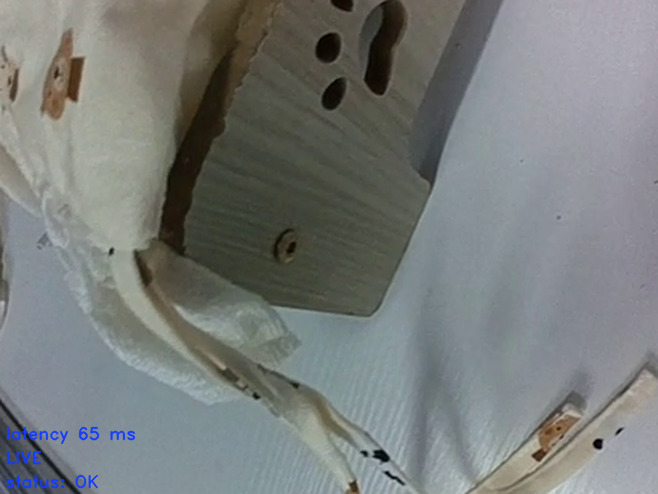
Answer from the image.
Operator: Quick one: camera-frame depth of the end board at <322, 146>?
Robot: 181 mm
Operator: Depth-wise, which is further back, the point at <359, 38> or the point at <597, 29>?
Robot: The point at <597, 29>
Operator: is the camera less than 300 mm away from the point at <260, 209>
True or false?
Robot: True
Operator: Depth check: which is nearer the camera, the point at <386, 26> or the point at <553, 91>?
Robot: The point at <386, 26>
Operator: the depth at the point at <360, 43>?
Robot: 182 mm
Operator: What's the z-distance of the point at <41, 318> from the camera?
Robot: 426 mm
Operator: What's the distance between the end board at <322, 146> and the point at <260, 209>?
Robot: 33 mm
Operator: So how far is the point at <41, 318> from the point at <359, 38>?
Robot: 394 mm
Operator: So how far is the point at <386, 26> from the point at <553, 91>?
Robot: 101 mm
